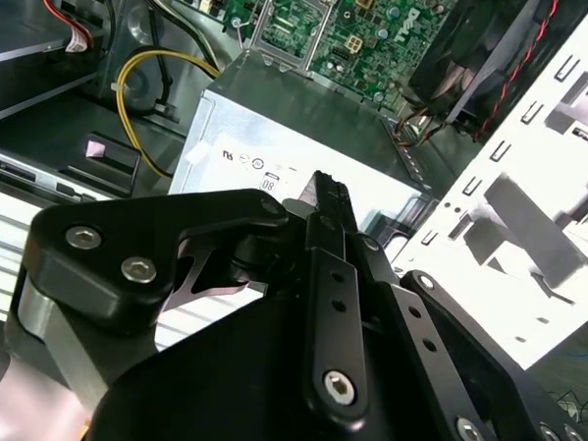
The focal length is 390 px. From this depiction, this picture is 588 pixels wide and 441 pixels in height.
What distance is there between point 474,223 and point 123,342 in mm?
404

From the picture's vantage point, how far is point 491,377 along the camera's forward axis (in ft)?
0.302

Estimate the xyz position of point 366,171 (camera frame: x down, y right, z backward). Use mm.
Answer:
(-27, 41, -218)

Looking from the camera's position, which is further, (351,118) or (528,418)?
(351,118)

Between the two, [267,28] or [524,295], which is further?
[524,295]

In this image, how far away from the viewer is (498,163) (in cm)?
19.6

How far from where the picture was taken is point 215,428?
5.7 centimetres

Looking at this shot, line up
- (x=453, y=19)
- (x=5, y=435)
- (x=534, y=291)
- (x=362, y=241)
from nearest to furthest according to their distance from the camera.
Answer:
(x=362, y=241) < (x=453, y=19) < (x=5, y=435) < (x=534, y=291)

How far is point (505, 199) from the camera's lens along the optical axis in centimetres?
37.4

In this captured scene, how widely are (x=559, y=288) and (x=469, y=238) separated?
0.485 ft

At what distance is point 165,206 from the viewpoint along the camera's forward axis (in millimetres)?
95

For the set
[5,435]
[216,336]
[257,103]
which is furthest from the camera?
[5,435]

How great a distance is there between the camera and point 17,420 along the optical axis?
0.376 meters

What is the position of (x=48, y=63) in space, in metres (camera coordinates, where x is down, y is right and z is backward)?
(-0.106, -0.166, -0.260)

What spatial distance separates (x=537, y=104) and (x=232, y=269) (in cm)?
16.4

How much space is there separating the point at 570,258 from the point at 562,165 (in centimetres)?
13.9

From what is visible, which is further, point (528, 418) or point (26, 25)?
point (26, 25)

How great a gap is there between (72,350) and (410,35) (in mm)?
324

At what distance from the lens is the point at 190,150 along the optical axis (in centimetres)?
21.6

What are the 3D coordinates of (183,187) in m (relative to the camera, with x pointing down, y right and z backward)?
(-0.020, -0.065, -0.228)

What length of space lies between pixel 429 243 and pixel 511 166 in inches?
8.26

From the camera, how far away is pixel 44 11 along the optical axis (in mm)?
289

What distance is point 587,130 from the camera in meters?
0.327
